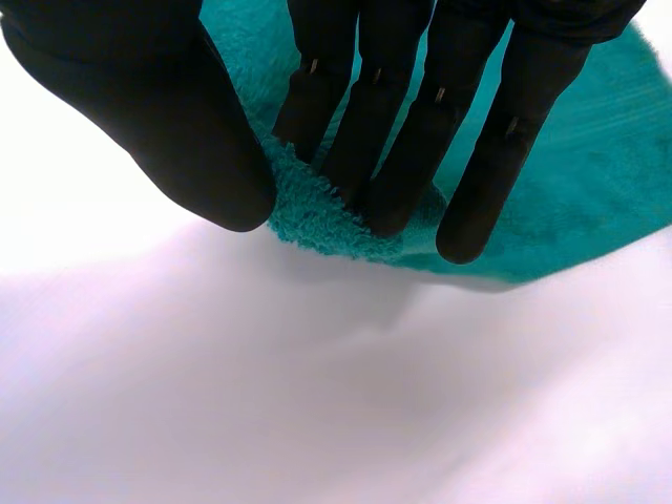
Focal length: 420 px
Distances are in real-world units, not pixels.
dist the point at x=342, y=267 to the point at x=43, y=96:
18.6 cm
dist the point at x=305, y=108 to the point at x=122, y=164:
12.5 cm
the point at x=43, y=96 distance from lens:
22.1 cm
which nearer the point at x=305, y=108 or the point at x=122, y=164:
the point at x=305, y=108
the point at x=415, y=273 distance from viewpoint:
21.0 cm
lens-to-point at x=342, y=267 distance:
20.6 cm
